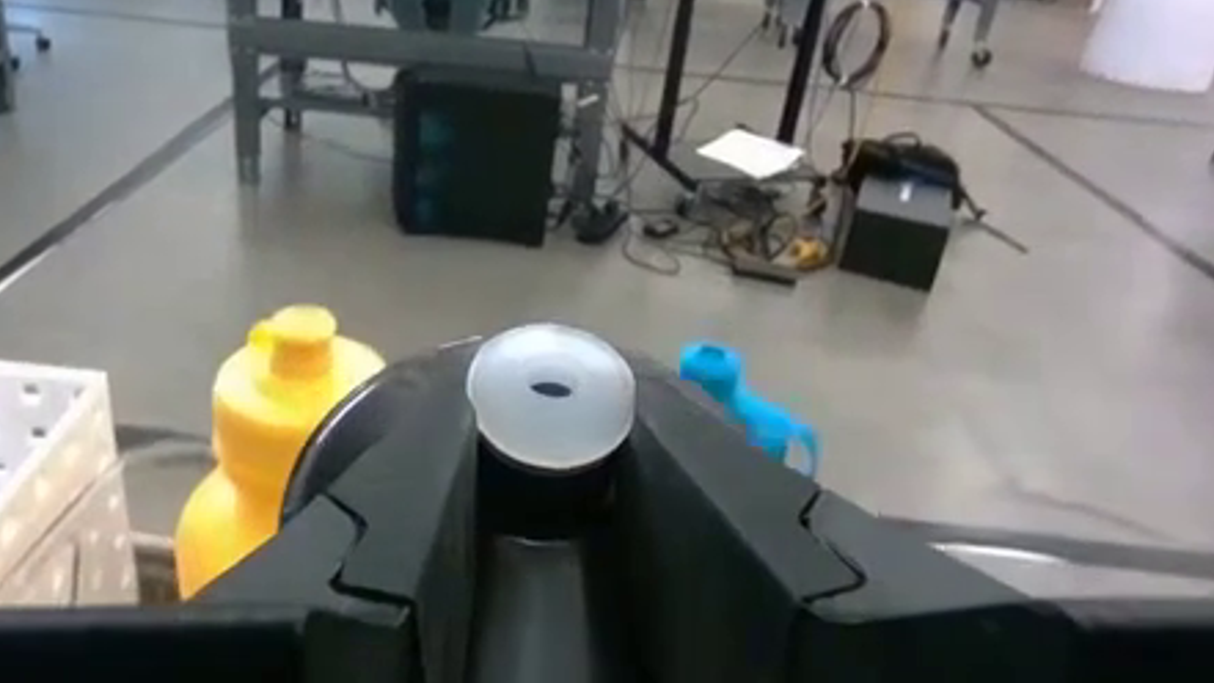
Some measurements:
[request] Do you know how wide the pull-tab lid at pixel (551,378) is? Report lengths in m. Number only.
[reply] 0.018
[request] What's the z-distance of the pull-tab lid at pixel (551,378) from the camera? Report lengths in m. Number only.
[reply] 0.100
